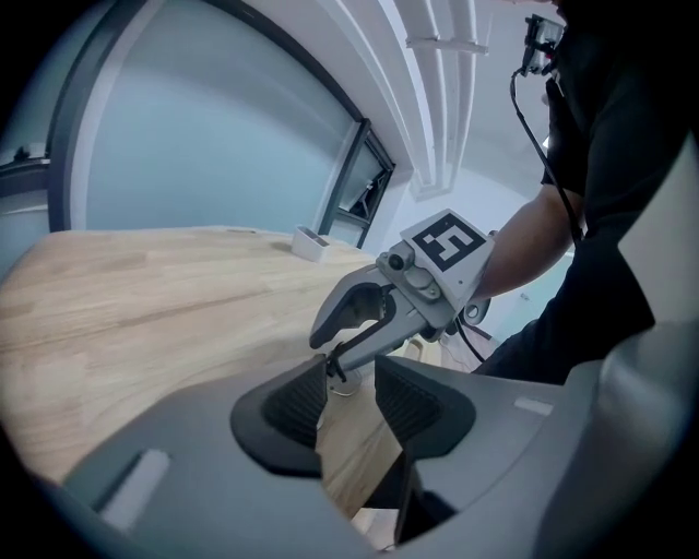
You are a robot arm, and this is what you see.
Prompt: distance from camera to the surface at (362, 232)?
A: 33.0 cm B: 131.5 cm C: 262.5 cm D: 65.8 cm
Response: C

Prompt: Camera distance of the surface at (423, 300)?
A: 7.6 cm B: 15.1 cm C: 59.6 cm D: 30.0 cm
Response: B

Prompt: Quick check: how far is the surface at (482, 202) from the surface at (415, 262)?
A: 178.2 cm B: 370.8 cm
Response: B

